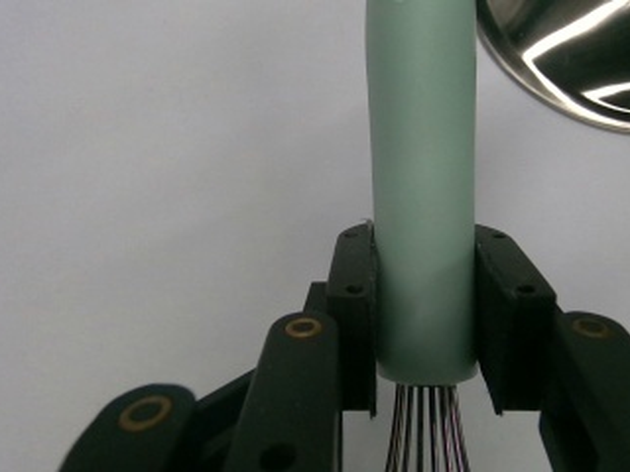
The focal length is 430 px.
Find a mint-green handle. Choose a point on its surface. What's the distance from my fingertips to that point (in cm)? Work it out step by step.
Where the fingertips would meet: at (412, 264), depth ≈ 11.4 cm
Mint-green handle: at (420, 30), depth ≈ 7.7 cm
Forward = object depth - fingertip depth = 7.7 - 11.4 = -3.7 cm
Right of the fingertips ≈ -0.2 cm
Down from the fingertips ≈ -4.5 cm
Straight-line distance = √(forward² + right² + down²) = √((-3.7)² + (-0.2)² + (-4.5)²) = 5.8 cm
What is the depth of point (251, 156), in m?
0.166
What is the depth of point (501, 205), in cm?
16.7
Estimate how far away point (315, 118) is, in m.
0.173
